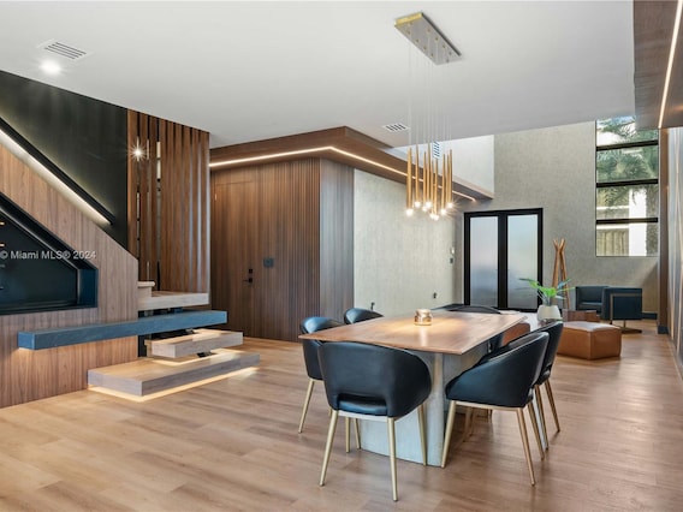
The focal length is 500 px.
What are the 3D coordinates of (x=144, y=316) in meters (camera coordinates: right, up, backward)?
(-2.13, -0.66, -5.37)

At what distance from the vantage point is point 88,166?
17.7 feet

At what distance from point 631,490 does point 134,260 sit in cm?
453

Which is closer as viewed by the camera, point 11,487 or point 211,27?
point 11,487

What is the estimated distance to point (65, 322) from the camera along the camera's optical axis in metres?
4.46

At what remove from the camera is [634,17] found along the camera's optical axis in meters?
2.79

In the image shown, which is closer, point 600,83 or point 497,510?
point 497,510

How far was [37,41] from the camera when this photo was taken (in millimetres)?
3561

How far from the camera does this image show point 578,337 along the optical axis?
20.2 ft

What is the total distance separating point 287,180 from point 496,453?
5072 millimetres

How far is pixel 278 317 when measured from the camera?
735 centimetres

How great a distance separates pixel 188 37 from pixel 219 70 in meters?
0.62

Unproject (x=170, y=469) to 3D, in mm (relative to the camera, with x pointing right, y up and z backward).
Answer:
(-997, -1241, -2884)

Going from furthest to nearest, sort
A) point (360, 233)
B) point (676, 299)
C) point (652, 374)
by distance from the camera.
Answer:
point (360, 233) > point (676, 299) > point (652, 374)

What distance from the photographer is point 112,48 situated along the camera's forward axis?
370 cm

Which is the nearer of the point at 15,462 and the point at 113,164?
the point at 15,462

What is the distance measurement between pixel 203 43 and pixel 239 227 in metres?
4.28

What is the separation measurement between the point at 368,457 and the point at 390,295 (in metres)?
5.91

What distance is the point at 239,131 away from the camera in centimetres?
612

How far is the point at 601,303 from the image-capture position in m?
8.98

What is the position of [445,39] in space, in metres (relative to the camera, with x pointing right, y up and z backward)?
(0.73, 1.53, -3.56)

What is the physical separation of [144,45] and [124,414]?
2825 millimetres

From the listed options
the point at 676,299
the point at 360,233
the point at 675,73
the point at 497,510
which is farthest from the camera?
the point at 360,233
